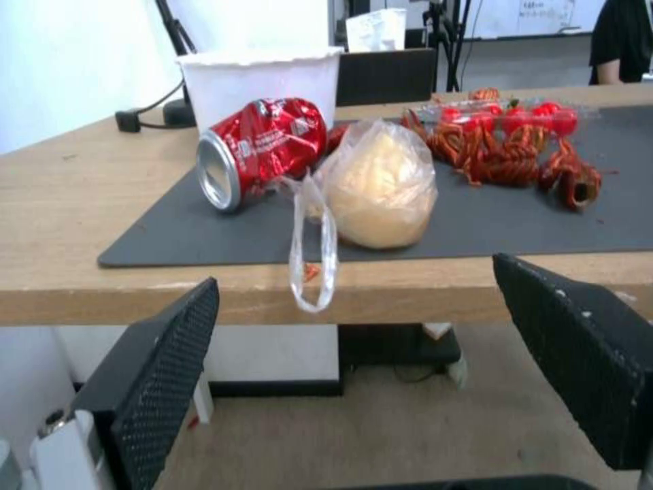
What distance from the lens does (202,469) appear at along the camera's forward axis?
98.8 centimetres

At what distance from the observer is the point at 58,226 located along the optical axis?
327 mm

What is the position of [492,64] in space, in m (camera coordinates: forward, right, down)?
(2.641, 1.317, -1.094)

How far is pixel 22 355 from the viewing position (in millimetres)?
995

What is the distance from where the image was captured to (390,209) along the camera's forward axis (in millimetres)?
221

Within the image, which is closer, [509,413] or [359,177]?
[359,177]

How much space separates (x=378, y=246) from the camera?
240mm

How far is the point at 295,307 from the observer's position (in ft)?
0.747

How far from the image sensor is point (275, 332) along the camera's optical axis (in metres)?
1.106

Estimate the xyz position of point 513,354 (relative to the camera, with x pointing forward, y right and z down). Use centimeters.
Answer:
(126.5, 71.4, 31.1)

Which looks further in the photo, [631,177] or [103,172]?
[103,172]

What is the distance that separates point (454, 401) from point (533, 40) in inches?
88.66

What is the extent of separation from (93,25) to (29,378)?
0.827 meters

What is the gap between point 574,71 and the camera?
2.620 meters

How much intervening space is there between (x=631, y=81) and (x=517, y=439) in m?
1.672

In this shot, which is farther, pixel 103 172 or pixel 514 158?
pixel 103 172

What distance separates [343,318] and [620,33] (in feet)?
7.377

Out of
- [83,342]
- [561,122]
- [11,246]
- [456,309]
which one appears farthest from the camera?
[83,342]

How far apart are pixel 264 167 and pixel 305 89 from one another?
131mm

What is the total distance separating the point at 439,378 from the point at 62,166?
1161mm

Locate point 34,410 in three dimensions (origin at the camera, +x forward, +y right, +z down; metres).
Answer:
(1.027, -0.924, 0.385)

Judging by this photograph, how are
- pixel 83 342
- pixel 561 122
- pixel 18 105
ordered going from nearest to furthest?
pixel 561 122 → pixel 18 105 → pixel 83 342

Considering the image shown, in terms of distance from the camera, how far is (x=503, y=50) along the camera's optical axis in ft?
8.515
